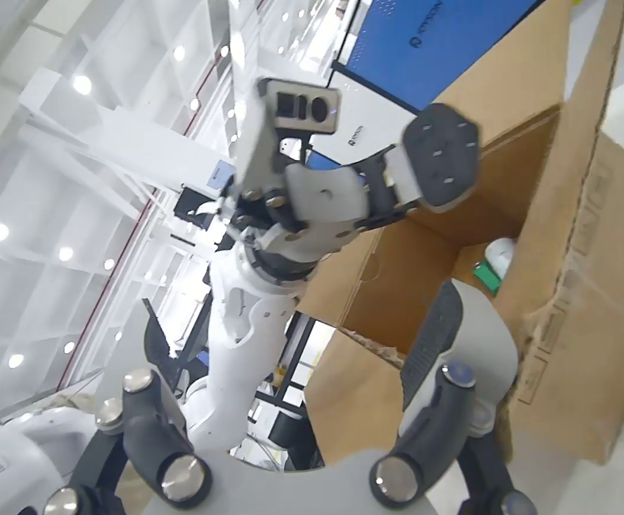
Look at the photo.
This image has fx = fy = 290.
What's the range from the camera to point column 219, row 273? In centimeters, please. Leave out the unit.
29.1
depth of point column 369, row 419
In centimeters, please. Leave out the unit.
26.5
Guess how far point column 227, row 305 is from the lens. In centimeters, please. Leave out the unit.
29.5
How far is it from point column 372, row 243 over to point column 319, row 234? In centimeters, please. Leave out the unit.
31.9
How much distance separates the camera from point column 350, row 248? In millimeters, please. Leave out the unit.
524
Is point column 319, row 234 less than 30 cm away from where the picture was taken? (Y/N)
Y.
